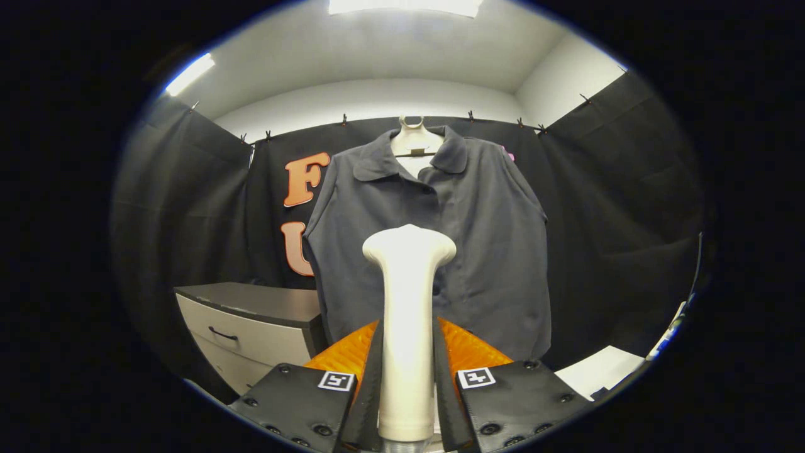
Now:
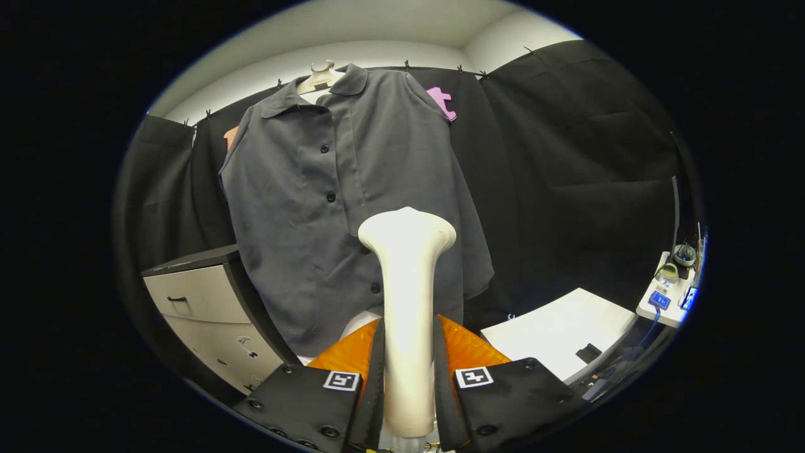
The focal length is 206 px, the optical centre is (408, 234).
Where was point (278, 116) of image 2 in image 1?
[374, 182]
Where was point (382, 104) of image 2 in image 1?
[484, 190]
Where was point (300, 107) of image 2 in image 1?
[403, 180]
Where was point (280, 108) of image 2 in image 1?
[377, 173]
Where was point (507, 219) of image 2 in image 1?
[557, 285]
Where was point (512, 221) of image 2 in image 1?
[561, 287]
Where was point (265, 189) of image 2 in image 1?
[361, 268]
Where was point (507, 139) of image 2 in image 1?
[565, 204]
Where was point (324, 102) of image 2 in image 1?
[427, 179]
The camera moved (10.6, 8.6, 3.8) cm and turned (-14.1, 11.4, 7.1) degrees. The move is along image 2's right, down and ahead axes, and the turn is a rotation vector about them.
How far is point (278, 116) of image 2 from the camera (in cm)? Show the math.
In image 1: (374, 182)
Lens distortion: too large to triangulate
Depth by eye ≈ 27.9 cm
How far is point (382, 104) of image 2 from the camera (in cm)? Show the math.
In image 1: (484, 190)
Lens distortion: too large to triangulate
Depth by eye ≈ 31.5 cm
